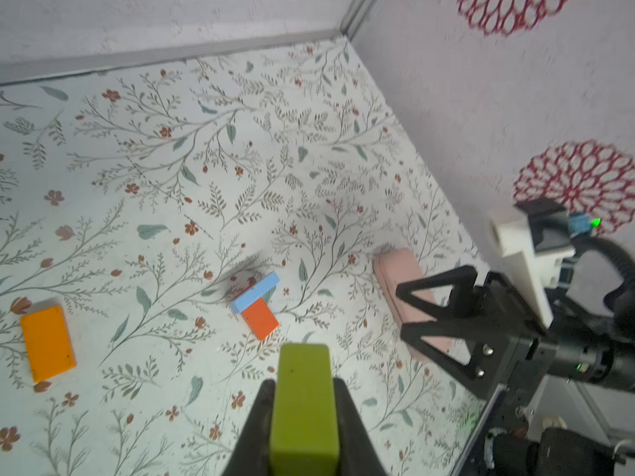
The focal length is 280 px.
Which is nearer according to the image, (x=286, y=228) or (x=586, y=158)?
(x=286, y=228)

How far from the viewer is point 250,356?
0.34m

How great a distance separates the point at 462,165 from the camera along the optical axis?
24.72 inches

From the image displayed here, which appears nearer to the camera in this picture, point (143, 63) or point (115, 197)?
point (115, 197)

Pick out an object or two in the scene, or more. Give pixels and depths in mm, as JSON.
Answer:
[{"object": "green block", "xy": [305, 421], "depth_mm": 67}]

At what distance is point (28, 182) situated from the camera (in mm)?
289

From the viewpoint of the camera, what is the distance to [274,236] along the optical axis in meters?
0.40

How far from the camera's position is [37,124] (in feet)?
1.01

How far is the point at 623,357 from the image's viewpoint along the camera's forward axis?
231mm

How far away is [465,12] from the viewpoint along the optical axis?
0.52 m

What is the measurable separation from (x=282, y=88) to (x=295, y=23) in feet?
0.58

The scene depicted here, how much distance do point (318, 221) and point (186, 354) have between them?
25.0 centimetres

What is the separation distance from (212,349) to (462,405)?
413 millimetres

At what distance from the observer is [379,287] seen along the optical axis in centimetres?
46.4

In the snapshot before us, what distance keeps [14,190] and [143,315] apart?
18.1cm

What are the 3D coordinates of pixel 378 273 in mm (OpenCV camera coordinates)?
(98, 54, 460)

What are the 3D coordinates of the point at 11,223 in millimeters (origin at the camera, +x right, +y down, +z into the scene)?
(-313, -14, 272)

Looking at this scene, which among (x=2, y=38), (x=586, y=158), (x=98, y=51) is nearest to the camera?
(x=2, y=38)
